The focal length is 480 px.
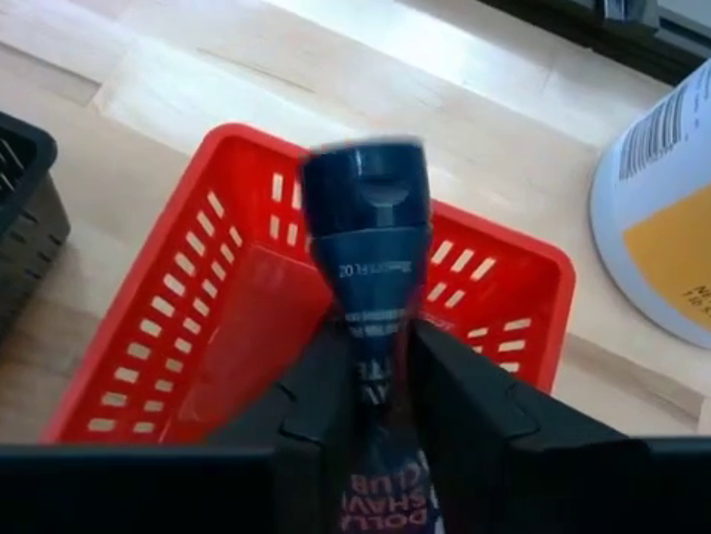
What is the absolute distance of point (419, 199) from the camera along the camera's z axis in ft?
0.306

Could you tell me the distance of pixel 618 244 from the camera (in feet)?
0.608

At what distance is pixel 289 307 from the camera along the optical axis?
0.580ft

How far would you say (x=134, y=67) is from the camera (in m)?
0.205

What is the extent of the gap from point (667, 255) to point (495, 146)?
0.081 metres

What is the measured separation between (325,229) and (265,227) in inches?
3.32

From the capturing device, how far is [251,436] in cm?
5.9

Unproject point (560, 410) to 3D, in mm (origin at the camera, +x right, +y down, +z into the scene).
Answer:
(28, 19, 66)

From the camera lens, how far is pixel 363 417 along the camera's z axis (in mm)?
90

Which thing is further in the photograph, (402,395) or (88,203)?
(88,203)

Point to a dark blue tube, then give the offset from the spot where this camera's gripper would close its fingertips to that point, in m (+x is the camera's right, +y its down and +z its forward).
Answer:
[368, 254], offset (-0.005, -0.020, -0.020)

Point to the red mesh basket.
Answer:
(212, 321)

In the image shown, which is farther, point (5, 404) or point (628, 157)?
point (628, 157)

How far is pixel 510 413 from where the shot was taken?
0.213ft

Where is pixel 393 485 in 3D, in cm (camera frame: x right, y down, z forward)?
(0.7, 4.1, 9.1)

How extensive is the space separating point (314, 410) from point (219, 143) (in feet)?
0.306

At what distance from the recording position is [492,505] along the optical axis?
0.064 metres

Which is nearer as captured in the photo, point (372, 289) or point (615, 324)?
point (372, 289)

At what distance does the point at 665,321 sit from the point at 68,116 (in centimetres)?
25.1
